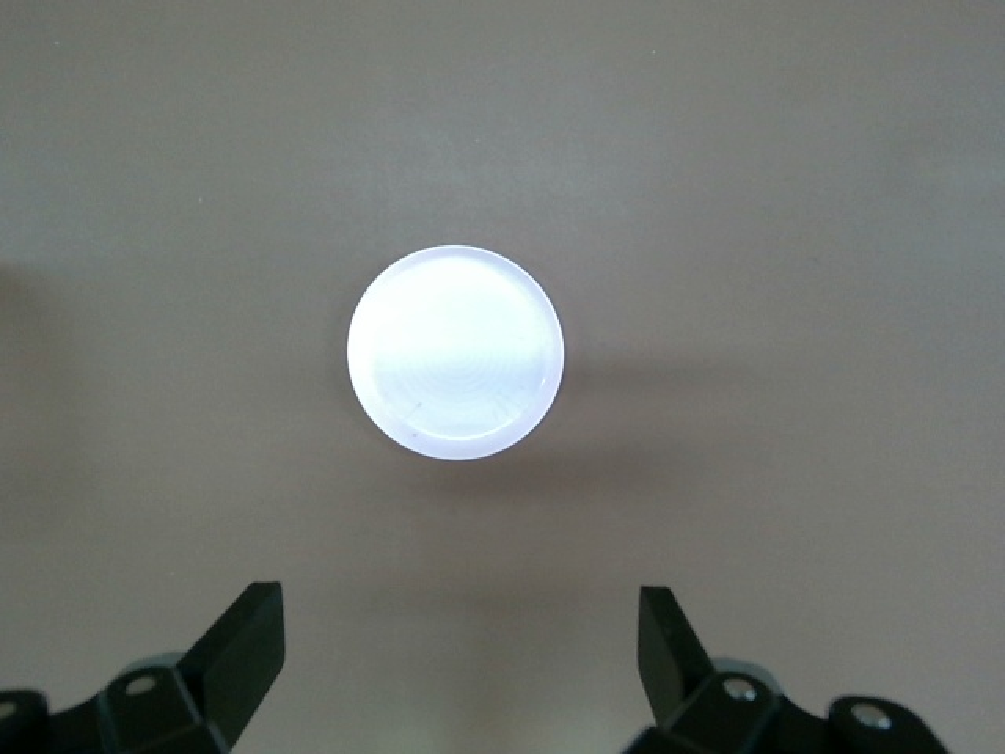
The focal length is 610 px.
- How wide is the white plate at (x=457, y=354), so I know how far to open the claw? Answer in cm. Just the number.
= 18.3
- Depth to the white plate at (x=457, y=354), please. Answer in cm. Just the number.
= 52.4
